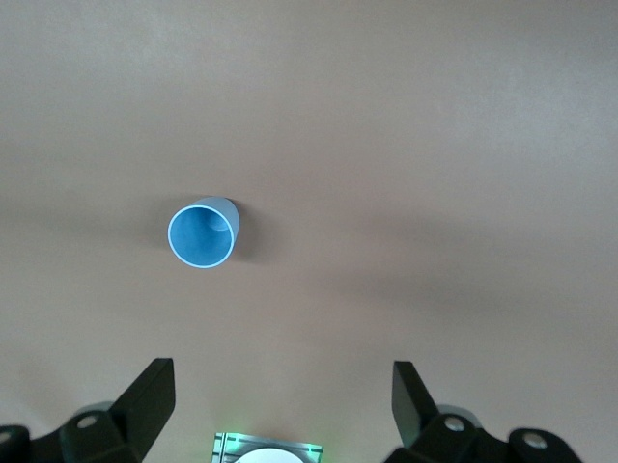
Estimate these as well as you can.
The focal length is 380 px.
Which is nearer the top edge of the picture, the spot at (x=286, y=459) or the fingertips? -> the fingertips
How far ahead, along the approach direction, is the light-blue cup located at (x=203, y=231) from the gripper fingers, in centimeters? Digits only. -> 36
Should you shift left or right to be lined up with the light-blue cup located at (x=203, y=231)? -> left
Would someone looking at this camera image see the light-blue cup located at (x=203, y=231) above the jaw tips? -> yes
